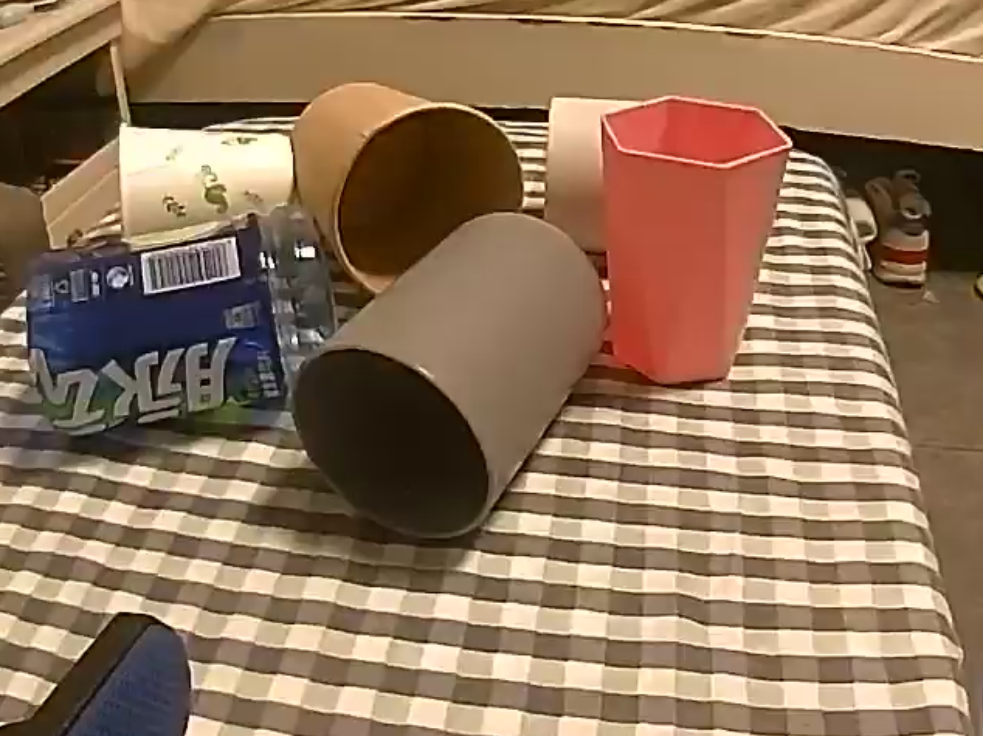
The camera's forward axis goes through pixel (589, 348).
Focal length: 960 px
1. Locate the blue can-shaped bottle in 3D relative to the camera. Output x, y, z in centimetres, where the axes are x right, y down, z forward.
(-13.9, 0.0, 30.0)
